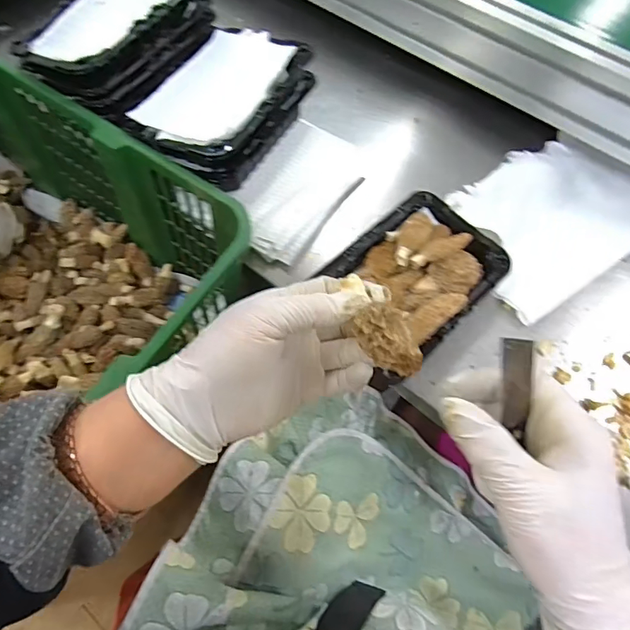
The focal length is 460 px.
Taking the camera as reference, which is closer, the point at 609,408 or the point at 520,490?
the point at 520,490

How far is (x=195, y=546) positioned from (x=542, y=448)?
0.33 m

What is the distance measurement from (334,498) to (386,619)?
0.10m

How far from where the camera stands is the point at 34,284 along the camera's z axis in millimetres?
579

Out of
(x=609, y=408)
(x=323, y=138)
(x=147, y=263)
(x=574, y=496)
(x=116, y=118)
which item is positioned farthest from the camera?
(x=147, y=263)

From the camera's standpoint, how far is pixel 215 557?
41.3cm

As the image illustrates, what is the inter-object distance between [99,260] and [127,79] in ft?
0.78

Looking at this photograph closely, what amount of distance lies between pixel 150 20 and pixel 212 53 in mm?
65

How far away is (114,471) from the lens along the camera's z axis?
0.24 m

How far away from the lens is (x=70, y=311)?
0.57 metres

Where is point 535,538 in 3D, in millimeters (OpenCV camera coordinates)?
(102, 103, 212)

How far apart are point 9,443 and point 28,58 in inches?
15.87

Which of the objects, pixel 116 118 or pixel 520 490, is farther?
pixel 116 118

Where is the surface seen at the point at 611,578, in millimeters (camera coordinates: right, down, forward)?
(136, 120, 211)

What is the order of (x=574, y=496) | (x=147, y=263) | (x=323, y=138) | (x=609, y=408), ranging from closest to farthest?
(x=574, y=496)
(x=609, y=408)
(x=323, y=138)
(x=147, y=263)

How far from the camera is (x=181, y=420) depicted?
0.808ft

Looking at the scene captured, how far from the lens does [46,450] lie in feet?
0.74

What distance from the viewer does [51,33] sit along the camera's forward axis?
491 millimetres

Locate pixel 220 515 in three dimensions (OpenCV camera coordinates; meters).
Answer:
(-0.087, 0.184, 0.423)

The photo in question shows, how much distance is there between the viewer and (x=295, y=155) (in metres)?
0.51

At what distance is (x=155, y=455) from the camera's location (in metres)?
0.25

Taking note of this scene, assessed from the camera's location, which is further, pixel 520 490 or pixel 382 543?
pixel 382 543
